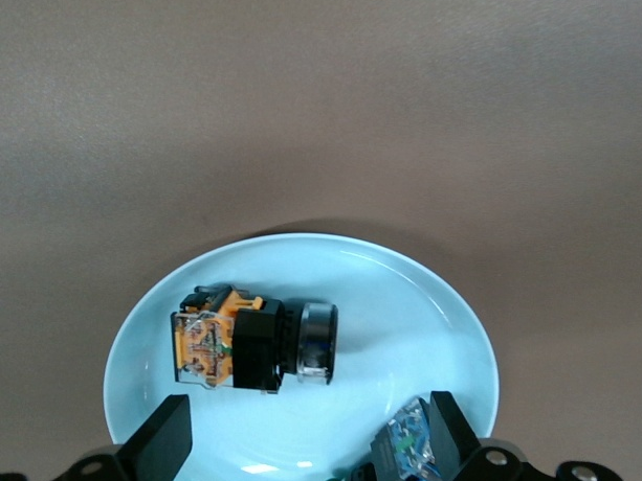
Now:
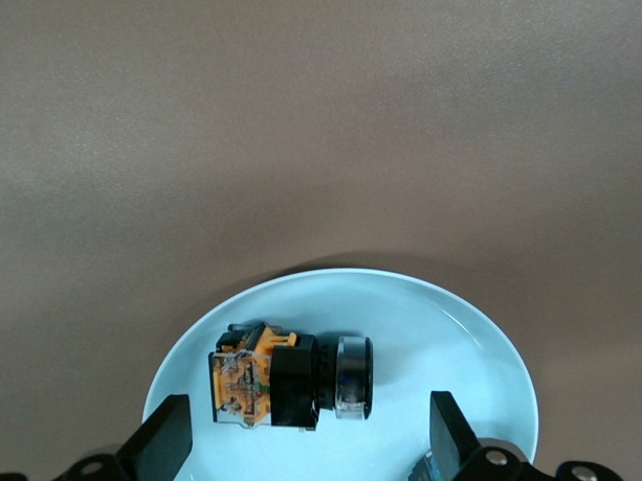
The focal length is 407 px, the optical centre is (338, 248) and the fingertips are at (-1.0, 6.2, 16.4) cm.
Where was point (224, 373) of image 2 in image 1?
[187, 334]
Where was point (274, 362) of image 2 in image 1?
[238, 324]
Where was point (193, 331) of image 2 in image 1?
[156, 291]
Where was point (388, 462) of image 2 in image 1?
[351, 428]
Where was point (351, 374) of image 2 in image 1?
[314, 340]
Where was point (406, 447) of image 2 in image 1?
[370, 414]
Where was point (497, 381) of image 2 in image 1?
[462, 355]
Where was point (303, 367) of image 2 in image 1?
[267, 331]
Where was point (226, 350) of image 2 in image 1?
[190, 311]
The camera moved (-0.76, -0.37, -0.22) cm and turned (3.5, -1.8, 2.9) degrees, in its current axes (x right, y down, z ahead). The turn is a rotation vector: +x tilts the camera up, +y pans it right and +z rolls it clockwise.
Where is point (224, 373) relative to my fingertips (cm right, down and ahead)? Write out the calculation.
Same point in image 1: (187, 334)
Lens distortion: small
Without the rotation = (187, 334) rotated by (-3.5, 1.8, -2.9) degrees = (204, 367)
Parallax in x = 204 - 224 = -20 px
Pixels from centre = 204 - 338 = -134 px
Depth = (focal length * move right - pixels from centre * move ahead) / parallax = (407 * (-0.76) - (-134) * (-0.22)) / (-20) = (-309.32 - 29.48) / (-20) = -338.8 / (-20) = 16.9 cm
Right of the camera = (x - centre x) * depth / focal length = (224 - 338) * 16.9 / 407 = -4.7 cm
Down from the camera = (y - centre y) * depth / focal length = (373 - 248) * 16.9 / 407 = 5.2 cm
From the fingertips = (right, down, depth) - fingertips = (-4.7, 5.2, 16.9) - (-1.0, 6.2, 16.4) = (-3.7, -1.0, 0.5) cm
Would the fingertips close on that exact spot? maybe
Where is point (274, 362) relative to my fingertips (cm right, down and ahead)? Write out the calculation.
Same point in image 1: (238, 324)
Lens distortion: small
Without the rotation = (238, 324) rotated by (-3.5, 1.8, -2.9) degrees = (255, 354)
Parallax in x = 255 - 274 = -19 px
Pixels from centre = 255 - 338 = -83 px
Depth = (focal length * move right - pixels from centre * move ahead) / parallax = (407 * (-0.76) - (-83) * (-0.22)) / (-19) = (-309.32 - 18.26) / (-19) = -327.58 / (-19) = 17.2 cm
Right of the camera = (x - centre x) * depth / focal length = (274 - 338) * 17.2 / 407 = -2.7 cm
Down from the camera = (y - centre y) * depth / focal length = (362 - 248) * 17.2 / 407 = 4.8 cm
From the fingertips = (right, down, depth) - fingertips = (-2.7, 4.8, 17.2) - (-1.0, 6.2, 16.4) = (-1.7, -1.4, 0.8) cm
Would the fingertips close on that exact spot? maybe
